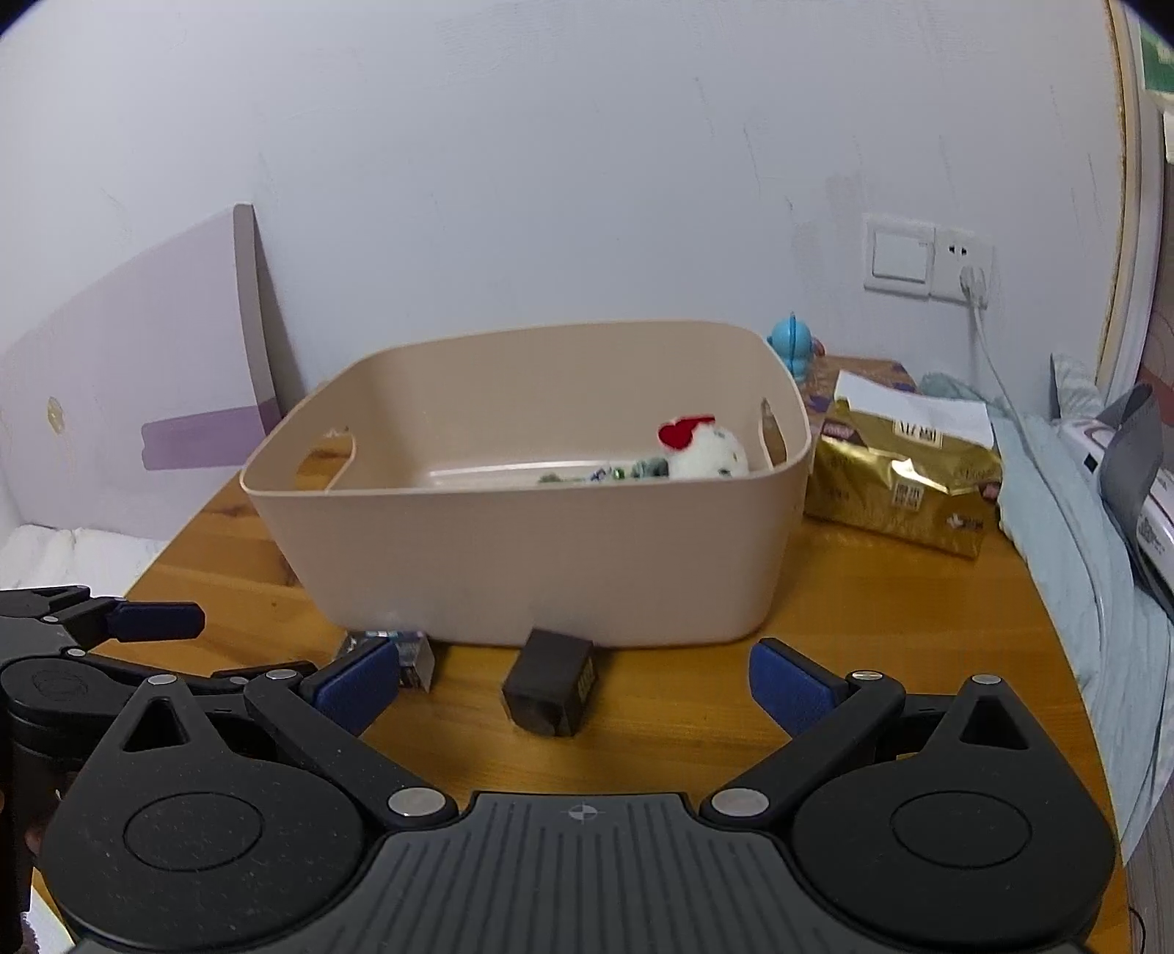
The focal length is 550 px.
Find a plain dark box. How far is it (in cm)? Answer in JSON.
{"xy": [551, 681], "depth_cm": 24.4}
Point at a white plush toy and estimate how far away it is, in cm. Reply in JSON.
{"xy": [709, 452], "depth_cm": 31.1}
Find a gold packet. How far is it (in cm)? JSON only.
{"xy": [907, 485], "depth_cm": 30.0}
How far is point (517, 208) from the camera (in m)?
0.56
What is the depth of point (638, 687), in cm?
27.3
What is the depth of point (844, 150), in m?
0.45
